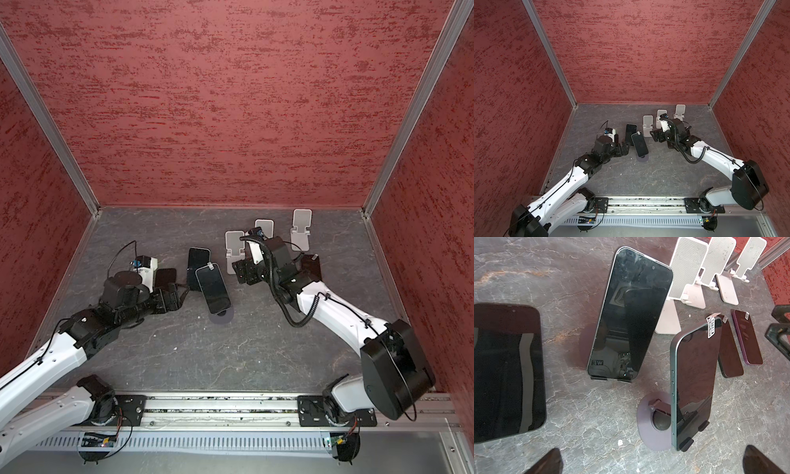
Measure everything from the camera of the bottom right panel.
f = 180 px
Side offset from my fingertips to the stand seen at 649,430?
Close to 0.1 inches to the left.
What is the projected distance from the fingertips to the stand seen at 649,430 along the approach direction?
Close to 5.5 inches.
